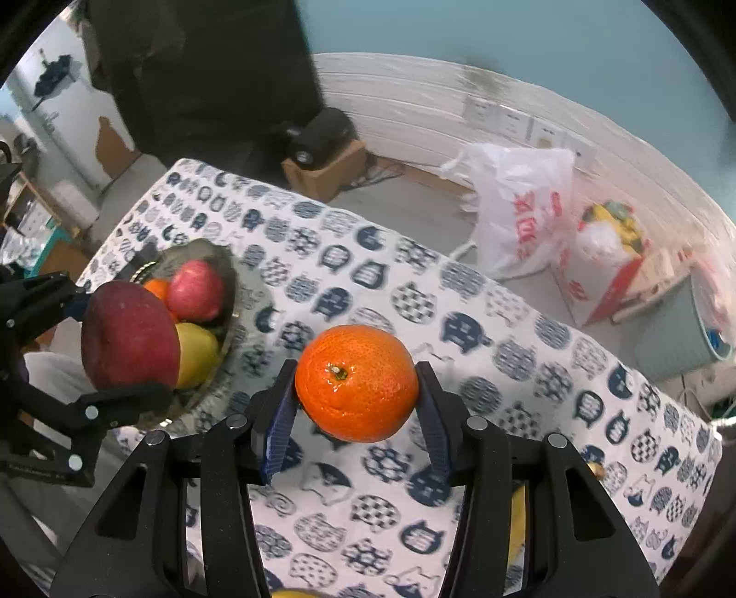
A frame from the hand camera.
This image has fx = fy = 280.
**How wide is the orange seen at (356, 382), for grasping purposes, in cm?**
about 4.5 centimetres

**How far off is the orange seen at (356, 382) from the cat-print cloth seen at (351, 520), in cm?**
about 19.2 centimetres

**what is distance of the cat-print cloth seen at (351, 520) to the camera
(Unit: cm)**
about 18.9 centimetres

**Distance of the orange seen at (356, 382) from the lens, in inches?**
about 3.5 inches

